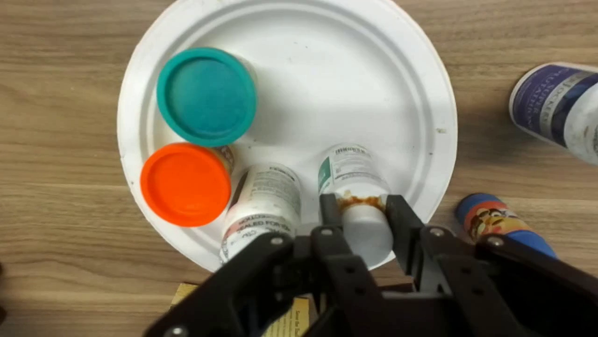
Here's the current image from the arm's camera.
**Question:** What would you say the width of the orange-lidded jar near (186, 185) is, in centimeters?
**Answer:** 5

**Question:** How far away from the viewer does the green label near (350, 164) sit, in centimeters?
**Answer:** 20

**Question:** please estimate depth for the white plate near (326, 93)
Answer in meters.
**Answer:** 0.22

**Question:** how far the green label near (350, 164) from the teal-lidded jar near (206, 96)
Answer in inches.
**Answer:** 4

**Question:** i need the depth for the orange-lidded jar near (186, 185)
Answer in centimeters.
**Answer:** 20

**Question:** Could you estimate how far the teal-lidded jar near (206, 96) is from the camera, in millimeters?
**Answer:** 177

